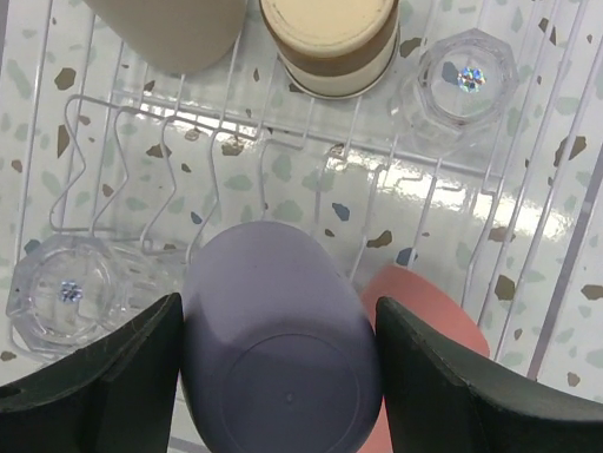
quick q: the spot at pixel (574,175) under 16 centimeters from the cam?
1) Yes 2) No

2)

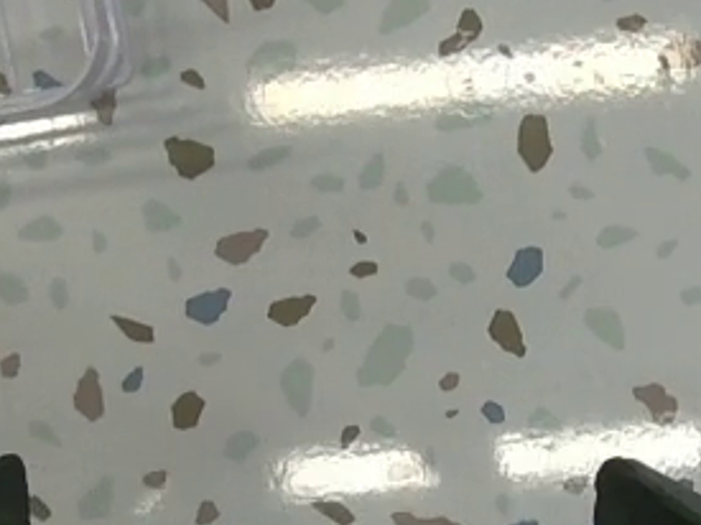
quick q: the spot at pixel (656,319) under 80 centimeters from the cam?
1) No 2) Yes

2)

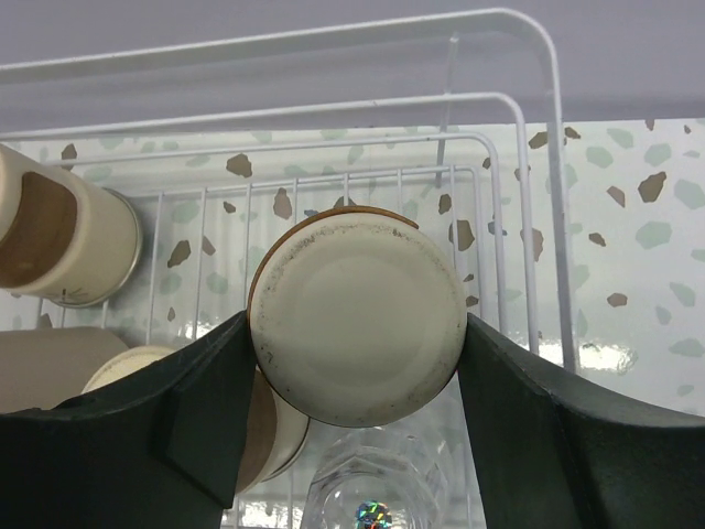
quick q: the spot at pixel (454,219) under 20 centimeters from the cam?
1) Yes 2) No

2)

